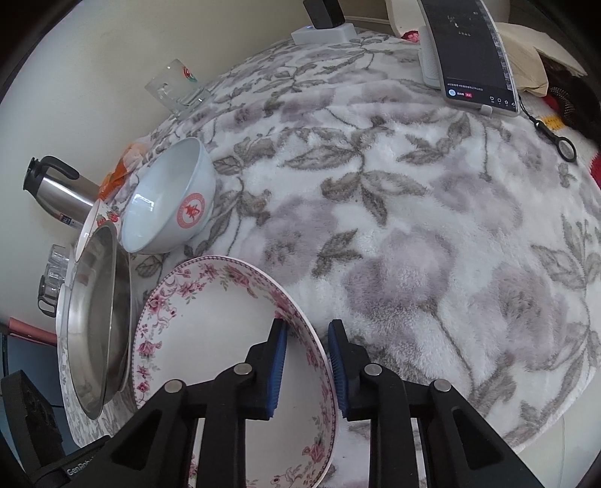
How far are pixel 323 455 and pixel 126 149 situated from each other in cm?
58.5

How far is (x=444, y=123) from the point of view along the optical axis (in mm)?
132

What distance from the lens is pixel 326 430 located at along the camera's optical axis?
9.0 cm

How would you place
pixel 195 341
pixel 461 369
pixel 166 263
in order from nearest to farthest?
1. pixel 461 369
2. pixel 195 341
3. pixel 166 263

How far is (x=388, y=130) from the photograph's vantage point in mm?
149

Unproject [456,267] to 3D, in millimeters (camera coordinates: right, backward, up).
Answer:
(84, -109, -1)

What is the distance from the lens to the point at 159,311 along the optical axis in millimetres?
163

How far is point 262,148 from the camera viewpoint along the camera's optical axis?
19.5 centimetres

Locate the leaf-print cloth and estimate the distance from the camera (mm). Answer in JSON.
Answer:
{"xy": [413, 244], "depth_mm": 122}

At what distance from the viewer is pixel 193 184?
140 millimetres

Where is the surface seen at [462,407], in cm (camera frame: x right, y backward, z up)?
(5.1, -5.1, -4.6)

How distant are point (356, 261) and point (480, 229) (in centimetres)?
8.1

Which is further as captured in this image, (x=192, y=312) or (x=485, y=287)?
(x=192, y=312)

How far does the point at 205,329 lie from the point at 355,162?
0.541ft

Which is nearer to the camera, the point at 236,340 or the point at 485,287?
the point at 485,287

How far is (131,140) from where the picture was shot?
1.375 feet

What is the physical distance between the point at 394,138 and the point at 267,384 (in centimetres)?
17.5

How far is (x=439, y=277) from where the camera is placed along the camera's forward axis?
111 mm
